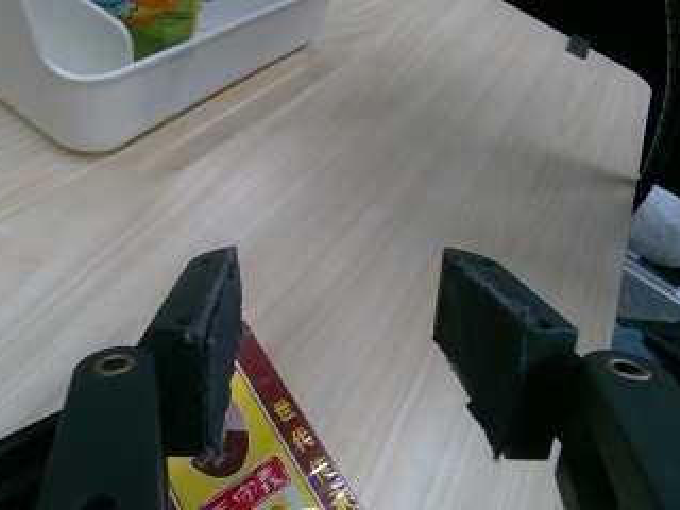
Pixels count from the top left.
**Tell me the distance between the camera and the white bin located at <92, 96>. (Unit: mm) Use a full sentence.**
The range from the camera to the white bin located at <92, 96> is 183 millimeters.

**From this vantage point, how far off is the packet located at <275, 455>? (Unit: mm) Use a full sentence.**
Seen from the camera, the packet located at <275, 455> lies at a depth of 143 millimeters.

**Which one is deeper in the image, the spot at <428, 32> or the spot at <334, 262>? Use a full sentence.**
Of the spot at <334, 262> and the spot at <428, 32>, the one farther from the camera is the spot at <428, 32>.

**Hey, which is nearer the camera, the spot at <455, 275> or the spot at <111, 426>? Use a full sentence.**
Measured from the camera, the closer of the spot at <455, 275> and the spot at <111, 426> is the spot at <111, 426>.

**If you stretched a string from the packet located at <275, 455> straight to the spot at <400, 198>, how long would it be? (Unit: mm) Use a full sentence.**
distance from the packet located at <275, 455> to the spot at <400, 198> is roughly 171 millimeters

